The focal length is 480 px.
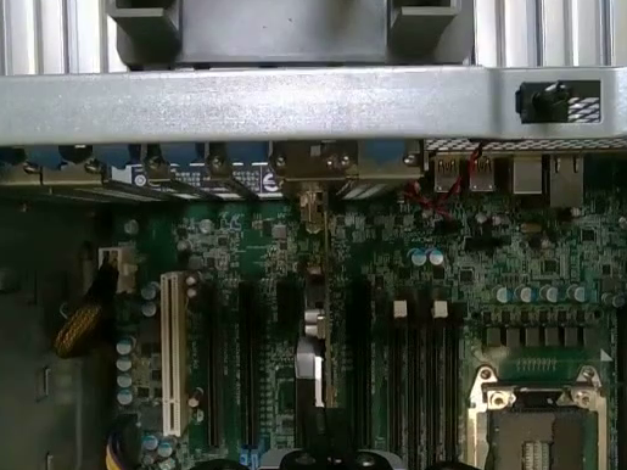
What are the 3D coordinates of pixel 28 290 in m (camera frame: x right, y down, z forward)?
(-0.117, 0.023, 0.189)

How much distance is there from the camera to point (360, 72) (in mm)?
111

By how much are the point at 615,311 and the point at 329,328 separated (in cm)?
15.8

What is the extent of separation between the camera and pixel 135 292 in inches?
10.18

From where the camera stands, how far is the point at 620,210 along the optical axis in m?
0.269

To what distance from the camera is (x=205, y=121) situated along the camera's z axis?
0.110 metres

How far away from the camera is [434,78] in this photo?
0.112 metres

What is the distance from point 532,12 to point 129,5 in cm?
23.2

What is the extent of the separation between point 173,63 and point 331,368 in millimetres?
197

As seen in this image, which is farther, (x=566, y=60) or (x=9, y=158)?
(x=566, y=60)

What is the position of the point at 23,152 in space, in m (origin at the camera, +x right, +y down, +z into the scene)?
(-0.093, -0.026, 0.147)

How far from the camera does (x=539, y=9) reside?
11.39 inches

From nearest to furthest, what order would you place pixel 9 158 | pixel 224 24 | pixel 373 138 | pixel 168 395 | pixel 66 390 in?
pixel 373 138
pixel 9 158
pixel 66 390
pixel 168 395
pixel 224 24

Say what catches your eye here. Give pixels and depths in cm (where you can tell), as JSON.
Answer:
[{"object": "thin dark strip", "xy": [313, 341]}, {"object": "processor socket", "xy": [532, 431], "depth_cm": 26.5}, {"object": "white connector strip", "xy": [173, 353], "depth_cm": 25.3}]

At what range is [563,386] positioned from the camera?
26.6cm

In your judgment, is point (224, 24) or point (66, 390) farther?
point (224, 24)

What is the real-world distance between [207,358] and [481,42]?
24.3 centimetres

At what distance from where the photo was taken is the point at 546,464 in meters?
0.265
